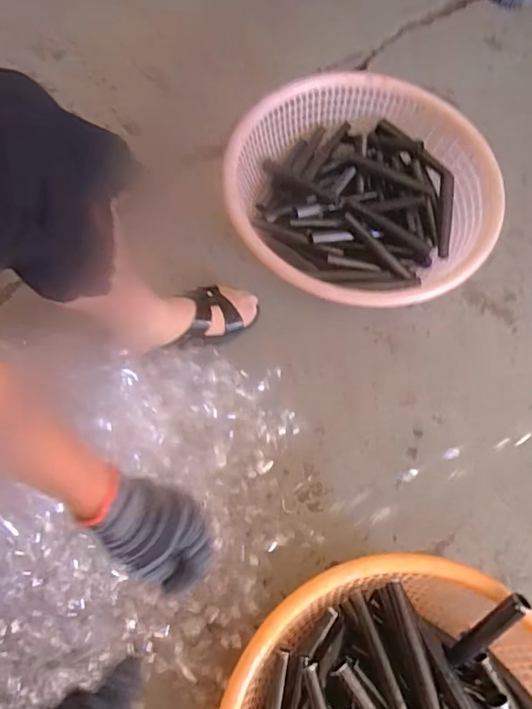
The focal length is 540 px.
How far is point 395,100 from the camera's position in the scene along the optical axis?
33.93 inches

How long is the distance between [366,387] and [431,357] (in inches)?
4.47

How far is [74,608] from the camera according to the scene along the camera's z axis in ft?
1.957

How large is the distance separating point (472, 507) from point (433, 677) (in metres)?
0.241

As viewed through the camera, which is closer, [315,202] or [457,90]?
[315,202]

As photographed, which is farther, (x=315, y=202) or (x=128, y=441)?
(x=315, y=202)

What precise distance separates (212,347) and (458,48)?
805mm

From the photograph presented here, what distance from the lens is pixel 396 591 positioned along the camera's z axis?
2.071 ft

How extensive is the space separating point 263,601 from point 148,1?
1.150 m

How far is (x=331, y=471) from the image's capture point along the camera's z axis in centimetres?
75.3

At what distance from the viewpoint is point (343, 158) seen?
2.990 ft

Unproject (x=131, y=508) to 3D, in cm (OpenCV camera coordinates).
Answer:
(-10.5, 12.1, 42.1)

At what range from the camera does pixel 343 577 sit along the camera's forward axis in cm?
58.8

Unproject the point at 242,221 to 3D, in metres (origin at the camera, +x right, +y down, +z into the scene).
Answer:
(-0.033, -0.185, 0.744)

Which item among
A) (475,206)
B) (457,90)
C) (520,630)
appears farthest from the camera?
(457,90)

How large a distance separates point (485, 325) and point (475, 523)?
0.304 m

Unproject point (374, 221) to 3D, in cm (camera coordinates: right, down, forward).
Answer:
(17.4, -21.2, 85.4)

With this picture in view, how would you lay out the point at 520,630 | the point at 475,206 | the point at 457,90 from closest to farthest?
the point at 520,630
the point at 475,206
the point at 457,90

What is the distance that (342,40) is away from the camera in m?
1.045

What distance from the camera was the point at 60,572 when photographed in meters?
0.608

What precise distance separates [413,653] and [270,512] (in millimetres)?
233

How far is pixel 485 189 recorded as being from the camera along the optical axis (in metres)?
0.808

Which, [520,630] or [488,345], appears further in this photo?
[488,345]
